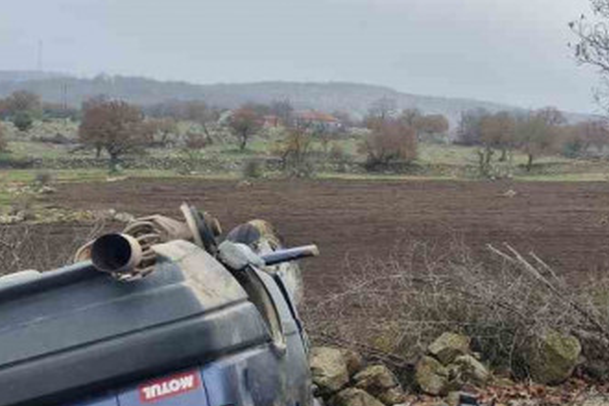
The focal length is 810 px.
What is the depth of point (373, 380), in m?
6.094
